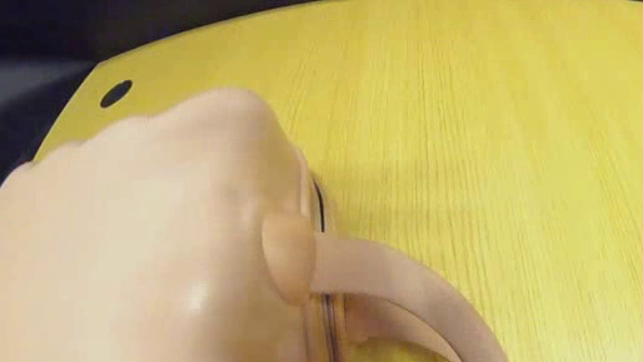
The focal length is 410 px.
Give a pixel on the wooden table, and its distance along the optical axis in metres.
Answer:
[626,193], 0.205 metres

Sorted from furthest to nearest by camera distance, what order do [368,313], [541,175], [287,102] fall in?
[287,102]
[541,175]
[368,313]

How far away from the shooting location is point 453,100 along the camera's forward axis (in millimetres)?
290

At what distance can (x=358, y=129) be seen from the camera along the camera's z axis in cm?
29.4

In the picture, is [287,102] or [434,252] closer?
[434,252]

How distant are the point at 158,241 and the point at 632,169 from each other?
0.925 feet

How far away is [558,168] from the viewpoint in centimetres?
23.1

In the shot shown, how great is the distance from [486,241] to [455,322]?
0.387 feet

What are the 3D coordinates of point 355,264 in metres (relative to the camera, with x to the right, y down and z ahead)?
(0.011, 0.031, 0.131)

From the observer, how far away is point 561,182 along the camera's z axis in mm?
224

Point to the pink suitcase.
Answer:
[136, 331]

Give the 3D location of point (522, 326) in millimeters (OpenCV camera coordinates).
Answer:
(103, 89, 180)

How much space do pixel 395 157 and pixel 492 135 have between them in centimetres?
7.0

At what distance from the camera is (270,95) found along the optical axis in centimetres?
34.8

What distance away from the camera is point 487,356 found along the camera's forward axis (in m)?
0.104

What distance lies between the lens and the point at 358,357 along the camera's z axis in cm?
18.8

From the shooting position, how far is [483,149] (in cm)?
25.5

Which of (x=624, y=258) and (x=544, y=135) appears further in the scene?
(x=544, y=135)

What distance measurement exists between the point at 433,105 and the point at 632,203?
16.6cm
